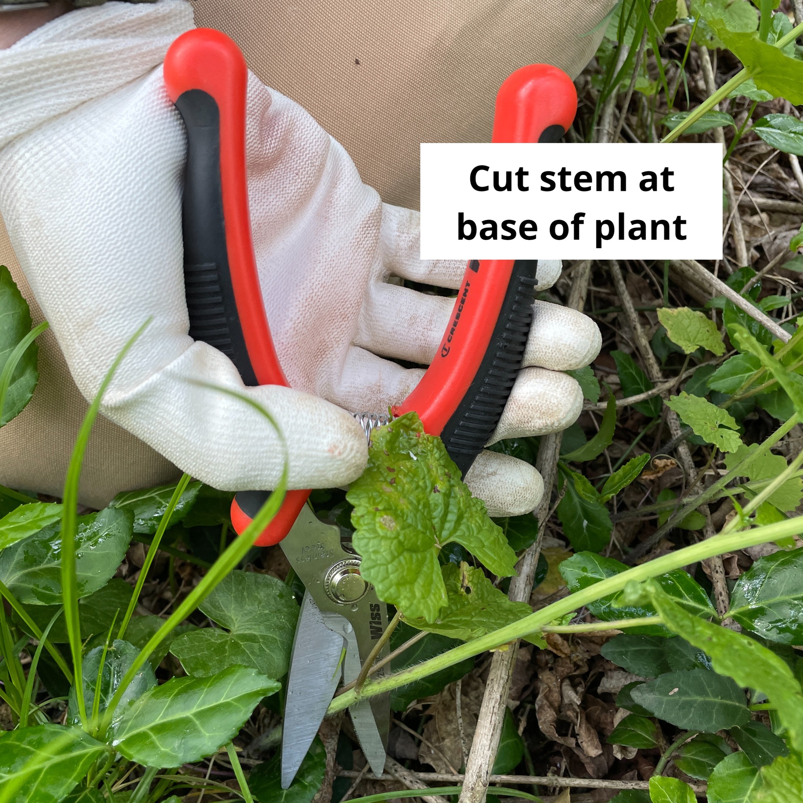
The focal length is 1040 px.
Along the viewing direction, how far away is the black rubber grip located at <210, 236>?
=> ~272 mm
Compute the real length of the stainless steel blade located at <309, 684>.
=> ~55 mm
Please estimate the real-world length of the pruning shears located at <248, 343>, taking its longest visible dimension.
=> ~209 mm
